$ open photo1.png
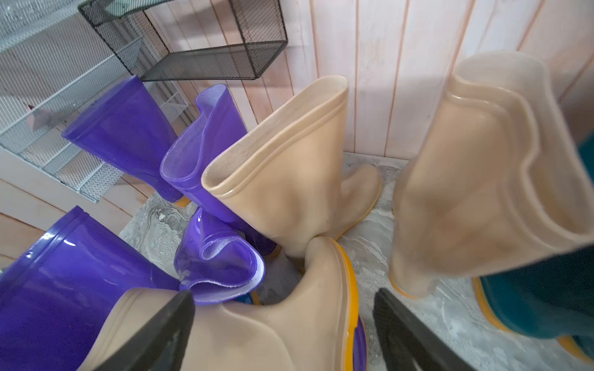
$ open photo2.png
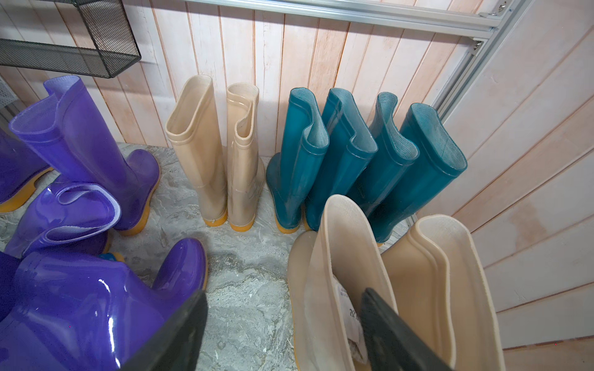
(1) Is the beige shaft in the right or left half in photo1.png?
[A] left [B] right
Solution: [B] right
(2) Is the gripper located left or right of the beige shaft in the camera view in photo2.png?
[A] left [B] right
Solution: [B] right
